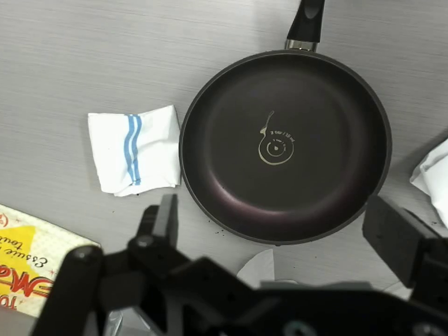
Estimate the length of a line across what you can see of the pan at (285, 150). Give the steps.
Real span ≈ 32.0 cm
Edges: (207, 214), (363, 79)
Apparent span = √((363 - 207)² + (214 - 79)²) = 206 px
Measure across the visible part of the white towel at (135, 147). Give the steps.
Real span ≈ 14.7 cm
Edges: (132, 114), (140, 192)
Apparent span = √((140 - 132)² + (192 - 114)²) = 78 px
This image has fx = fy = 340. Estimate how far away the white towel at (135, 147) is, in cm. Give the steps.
Depth = focal length · real span / apparent span = 340 · 14.7 / 78 = 64.1 cm
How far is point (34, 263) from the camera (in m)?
0.78
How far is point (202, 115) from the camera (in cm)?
57.1
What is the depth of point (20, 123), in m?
0.67
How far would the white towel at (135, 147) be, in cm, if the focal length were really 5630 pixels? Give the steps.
Depth = focal length · real span / apparent span = 5630 · 14.7 / 78 = 1061.0 cm
